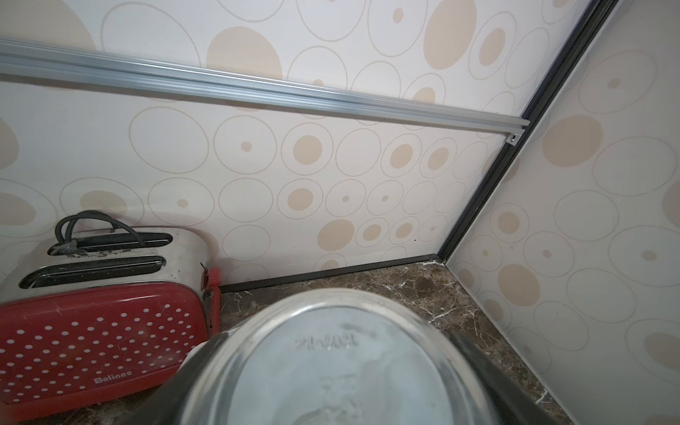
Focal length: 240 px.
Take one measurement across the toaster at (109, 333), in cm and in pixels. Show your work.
Real size ≈ 24.6 cm
Edges: (85, 232), (124, 395)
Apparent size = √((124 - 85)² + (395 - 232)²) = 168 px
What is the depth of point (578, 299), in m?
0.531
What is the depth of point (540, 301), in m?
0.596
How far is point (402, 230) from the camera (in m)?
0.716
